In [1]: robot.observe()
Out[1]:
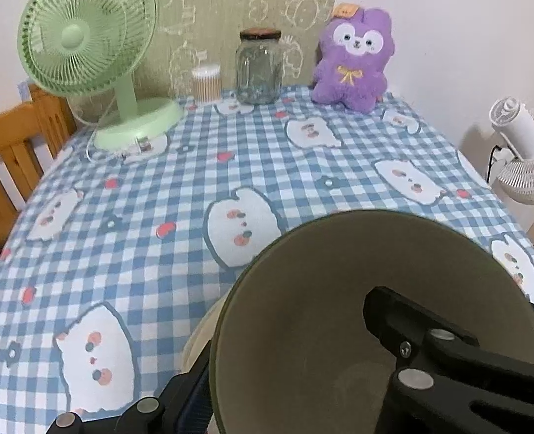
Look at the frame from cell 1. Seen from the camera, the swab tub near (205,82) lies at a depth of 51 cm.
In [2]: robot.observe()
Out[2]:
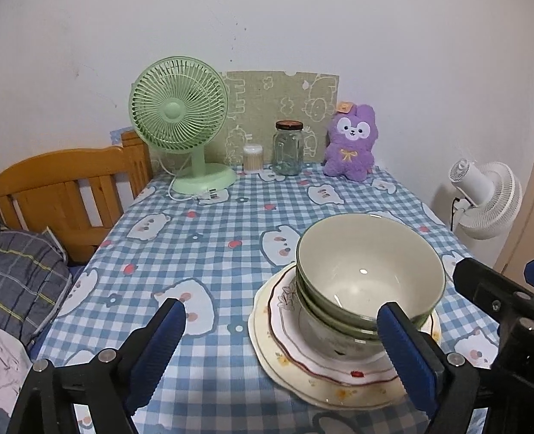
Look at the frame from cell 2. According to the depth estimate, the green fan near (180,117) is 49 cm from the camera.
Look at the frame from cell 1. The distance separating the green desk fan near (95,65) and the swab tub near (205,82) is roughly 22 cm.
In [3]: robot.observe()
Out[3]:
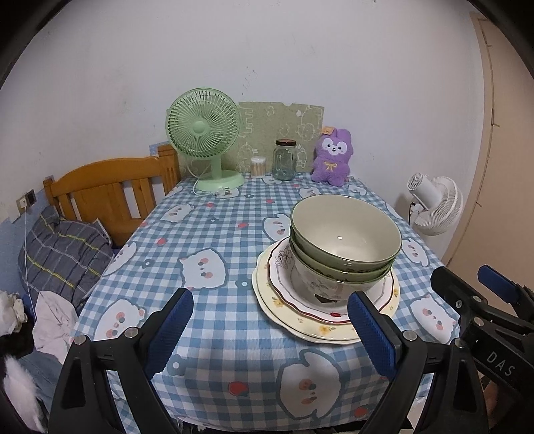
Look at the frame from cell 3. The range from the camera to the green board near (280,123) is 68 cm.
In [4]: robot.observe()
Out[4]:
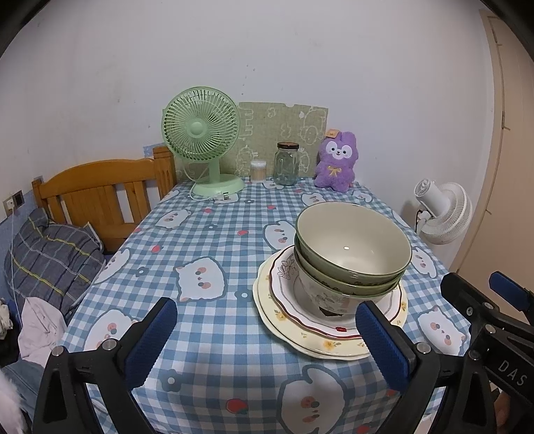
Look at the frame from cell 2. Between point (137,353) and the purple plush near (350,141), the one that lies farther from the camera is the purple plush near (350,141).
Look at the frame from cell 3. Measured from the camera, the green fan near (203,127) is 47 cm away.
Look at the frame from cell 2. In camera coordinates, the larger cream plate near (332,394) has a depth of 18 cm.
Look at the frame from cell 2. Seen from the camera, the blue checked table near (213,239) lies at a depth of 46 cm.
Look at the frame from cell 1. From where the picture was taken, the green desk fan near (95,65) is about 33 cm away.
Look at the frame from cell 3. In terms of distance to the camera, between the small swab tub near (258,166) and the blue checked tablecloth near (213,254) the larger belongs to the small swab tub.
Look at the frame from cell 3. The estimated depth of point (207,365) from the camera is 19 cm.
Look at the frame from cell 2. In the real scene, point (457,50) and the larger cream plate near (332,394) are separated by 102 cm, point to point.
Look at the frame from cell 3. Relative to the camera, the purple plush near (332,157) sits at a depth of 65 cm.
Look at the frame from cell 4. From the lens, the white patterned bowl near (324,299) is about 19 cm away.
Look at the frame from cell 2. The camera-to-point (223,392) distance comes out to 22 cm.
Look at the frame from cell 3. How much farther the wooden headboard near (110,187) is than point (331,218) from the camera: 46 cm.
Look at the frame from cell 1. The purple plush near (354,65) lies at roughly 48 cm from the camera.
